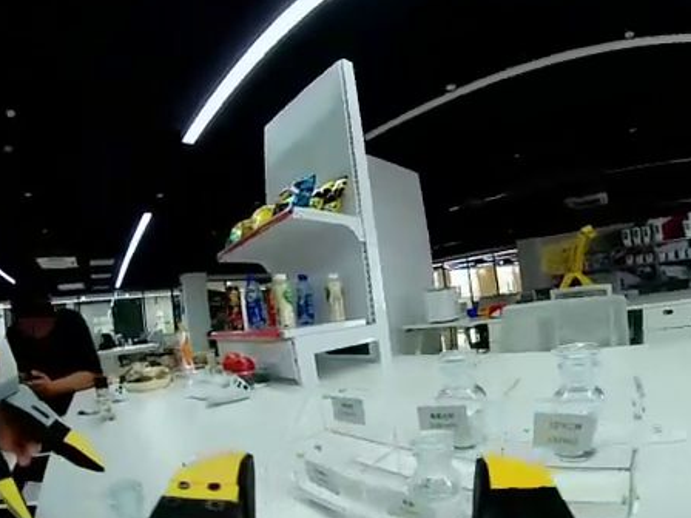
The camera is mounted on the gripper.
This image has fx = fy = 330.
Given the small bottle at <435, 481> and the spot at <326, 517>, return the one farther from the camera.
spot at <326, 517>
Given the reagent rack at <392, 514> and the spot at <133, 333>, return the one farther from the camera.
spot at <133, 333>
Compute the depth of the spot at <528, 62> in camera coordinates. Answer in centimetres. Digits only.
203.9
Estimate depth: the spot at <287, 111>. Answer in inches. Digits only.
64.5
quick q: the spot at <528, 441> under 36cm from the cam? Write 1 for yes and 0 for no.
1
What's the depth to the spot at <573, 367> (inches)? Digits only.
7.3
